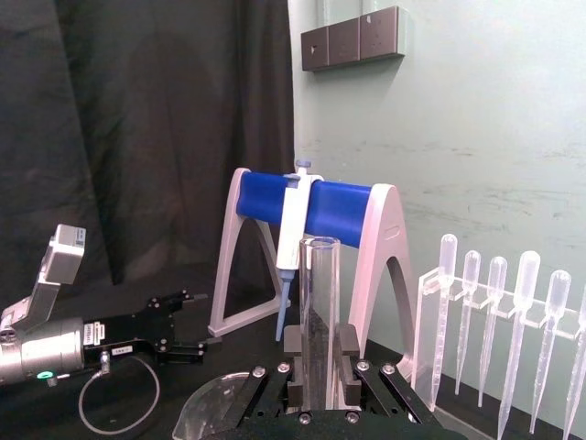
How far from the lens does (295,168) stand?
0.99 meters

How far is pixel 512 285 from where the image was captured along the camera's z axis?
2.247ft

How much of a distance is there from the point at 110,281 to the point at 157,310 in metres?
0.44

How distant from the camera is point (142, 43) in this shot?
2.461 feet

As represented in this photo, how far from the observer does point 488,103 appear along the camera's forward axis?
65.1 centimetres

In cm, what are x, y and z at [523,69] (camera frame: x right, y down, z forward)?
(39.1, -25.6, 60.4)

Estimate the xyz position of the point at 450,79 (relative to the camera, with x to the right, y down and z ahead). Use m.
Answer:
(0.304, -0.272, 0.687)

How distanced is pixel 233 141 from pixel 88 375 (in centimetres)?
60.2

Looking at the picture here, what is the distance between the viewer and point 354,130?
86.2 centimetres

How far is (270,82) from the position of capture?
90.7 cm

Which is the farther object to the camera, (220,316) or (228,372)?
(220,316)

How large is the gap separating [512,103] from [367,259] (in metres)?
0.46

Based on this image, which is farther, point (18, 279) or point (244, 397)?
point (18, 279)

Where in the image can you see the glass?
[320,294]

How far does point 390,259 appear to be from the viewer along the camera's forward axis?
1.367 feet

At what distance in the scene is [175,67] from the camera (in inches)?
31.49

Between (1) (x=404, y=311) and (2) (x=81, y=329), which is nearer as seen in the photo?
(2) (x=81, y=329)

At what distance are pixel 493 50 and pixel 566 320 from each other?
1.707ft
